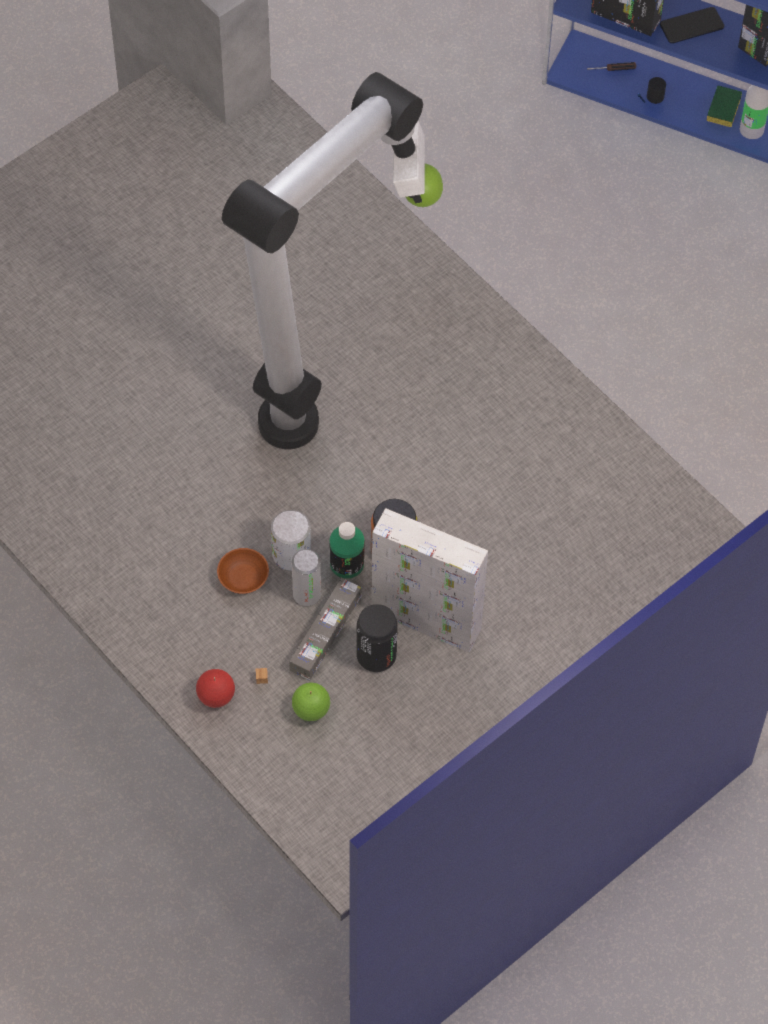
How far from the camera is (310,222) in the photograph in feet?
18.534

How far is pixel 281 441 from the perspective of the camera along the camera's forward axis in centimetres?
535.3

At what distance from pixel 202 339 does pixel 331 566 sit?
0.582m

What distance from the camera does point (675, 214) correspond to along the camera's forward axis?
6.709m

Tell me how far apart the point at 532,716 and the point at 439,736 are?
0.441 metres

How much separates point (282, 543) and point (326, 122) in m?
1.965

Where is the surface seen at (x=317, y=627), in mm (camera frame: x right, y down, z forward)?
(-123, 214, 5144)

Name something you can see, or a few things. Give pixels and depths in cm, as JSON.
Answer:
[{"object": "can", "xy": [306, 577], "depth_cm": 510.7}]

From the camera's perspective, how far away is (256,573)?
523.9 centimetres

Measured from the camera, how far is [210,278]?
5.578 meters

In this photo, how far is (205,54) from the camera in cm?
563.6

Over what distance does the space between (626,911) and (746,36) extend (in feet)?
6.967

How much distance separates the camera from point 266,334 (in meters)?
5.049

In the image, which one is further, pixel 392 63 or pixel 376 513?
pixel 392 63

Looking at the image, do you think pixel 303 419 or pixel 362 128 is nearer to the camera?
pixel 362 128

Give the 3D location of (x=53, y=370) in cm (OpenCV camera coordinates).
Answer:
(-65.1, -27.9, 546.5)

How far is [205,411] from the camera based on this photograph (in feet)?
17.787

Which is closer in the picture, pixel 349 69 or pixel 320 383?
pixel 320 383
